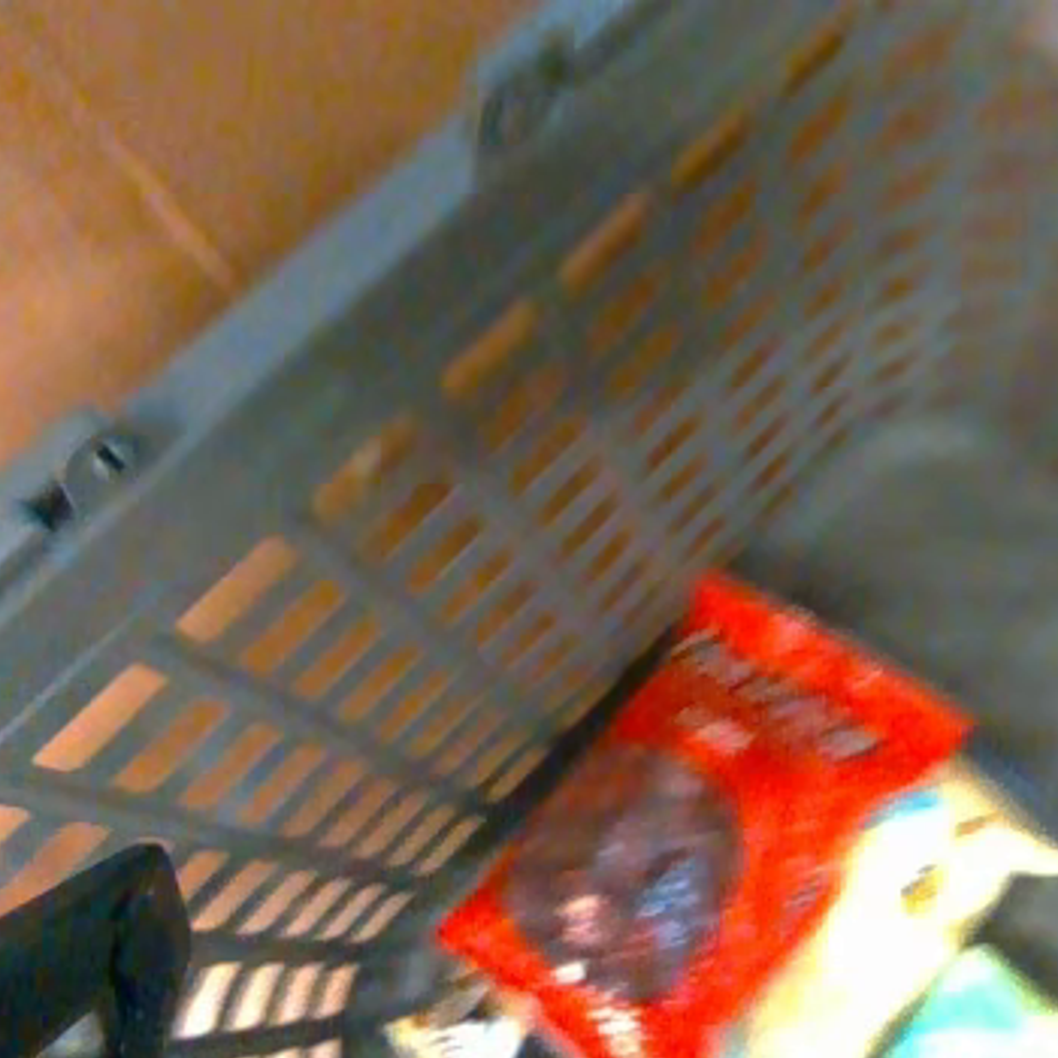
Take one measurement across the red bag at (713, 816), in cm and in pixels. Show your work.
Actual size ~ 15.5 cm
Edges: (554, 1026), (843, 646)
Size in pixels = sqrt((843 - 554)**2 + (1026 - 646)**2) = 477 px
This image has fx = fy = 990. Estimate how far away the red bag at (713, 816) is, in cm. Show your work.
Depth = focal length * actual size / size in pixels = 990 * 15.5 / 477 = 32.2 cm
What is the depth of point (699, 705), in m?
0.34
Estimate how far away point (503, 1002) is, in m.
0.32
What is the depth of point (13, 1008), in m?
0.07
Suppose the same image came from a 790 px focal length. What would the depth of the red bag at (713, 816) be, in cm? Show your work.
Depth = focal length * actual size / size in pixels = 790 * 15.5 / 477 = 25.7 cm
